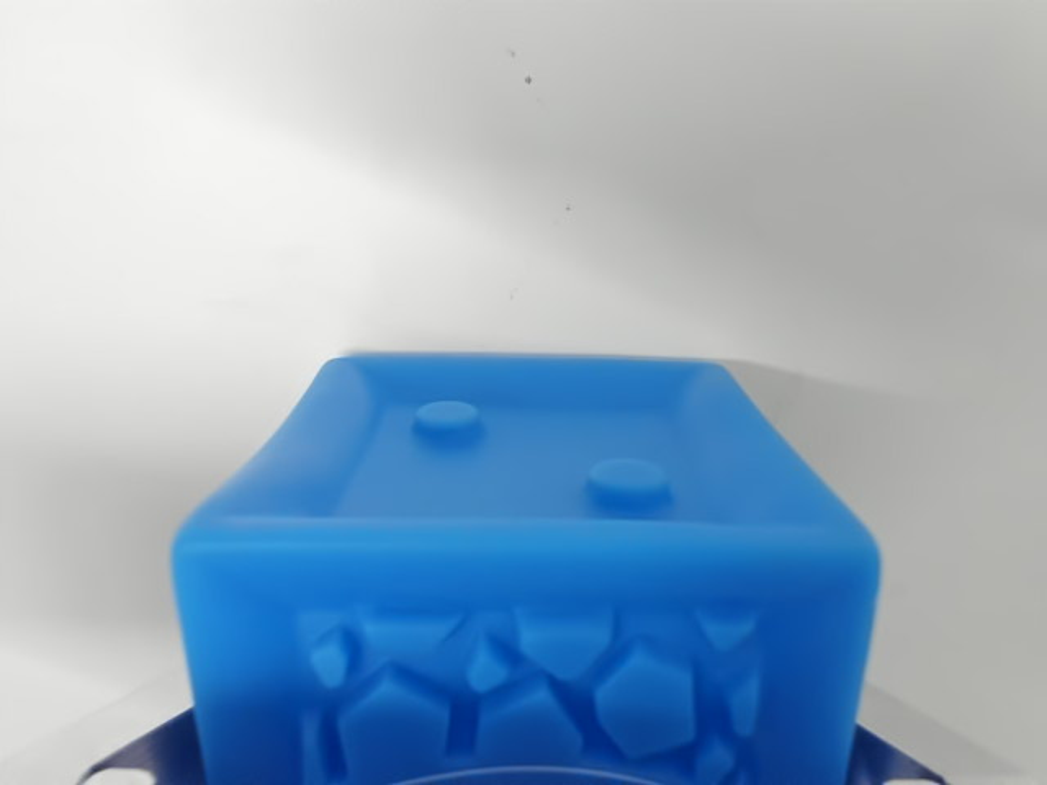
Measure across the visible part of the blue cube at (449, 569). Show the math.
Physical size: about 5.7 cm
Edges: (175, 569), (877, 569)
Apparent size = 877 - 175 = 702 px
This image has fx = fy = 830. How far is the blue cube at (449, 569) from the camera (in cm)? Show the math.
Distance from the camera = focal length * physical size / apparent size = 830 * 5.7 / 702 = 6.7 cm
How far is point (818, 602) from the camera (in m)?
0.069
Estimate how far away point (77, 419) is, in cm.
11.6
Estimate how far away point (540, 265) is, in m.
0.110
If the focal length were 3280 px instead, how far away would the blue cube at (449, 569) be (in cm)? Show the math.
Distance from the camera = focal length * physical size / apparent size = 3280 * 5.7 / 702 = 26.6 cm
